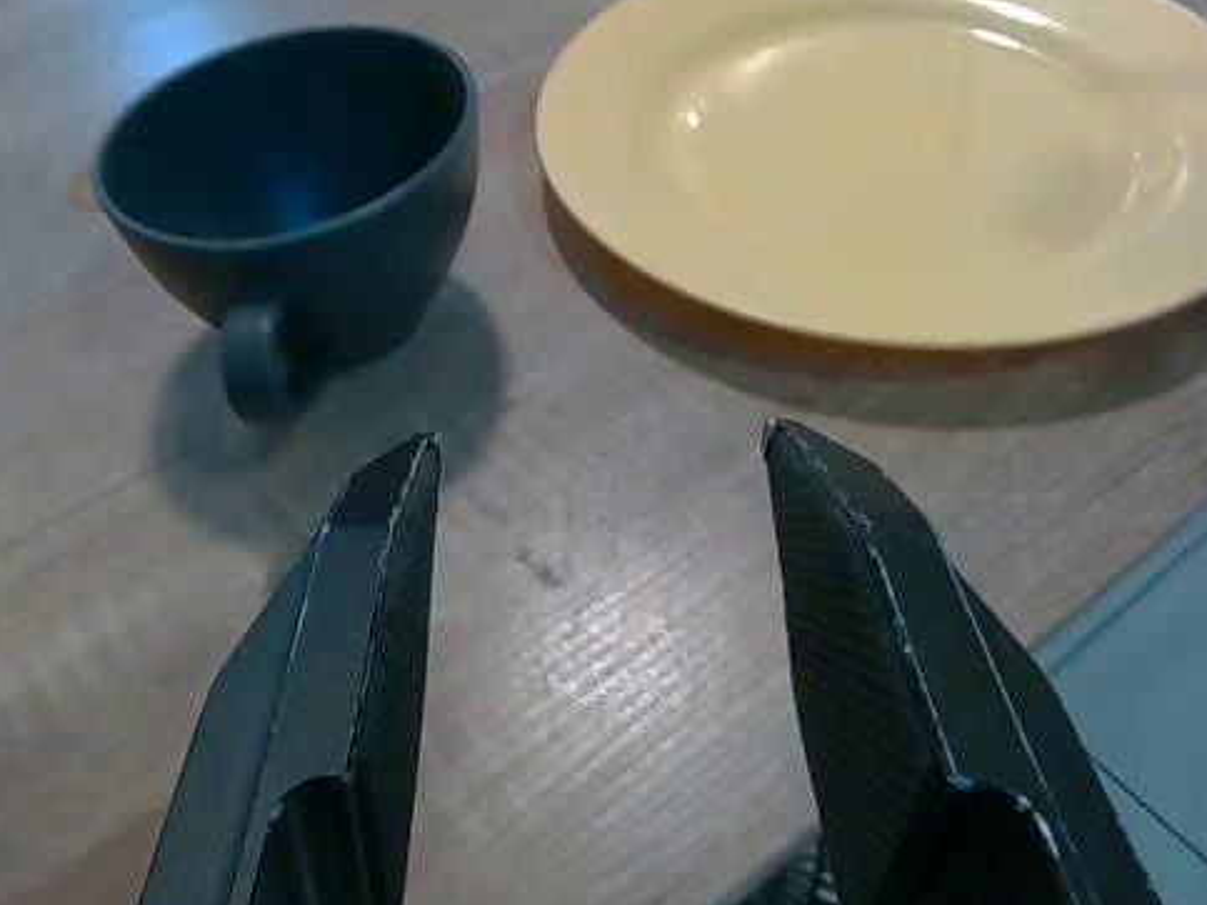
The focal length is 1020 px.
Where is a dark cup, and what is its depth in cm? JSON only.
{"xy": [288, 181], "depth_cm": 28.9}
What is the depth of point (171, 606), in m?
0.235
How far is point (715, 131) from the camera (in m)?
0.326
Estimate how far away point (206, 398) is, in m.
0.280
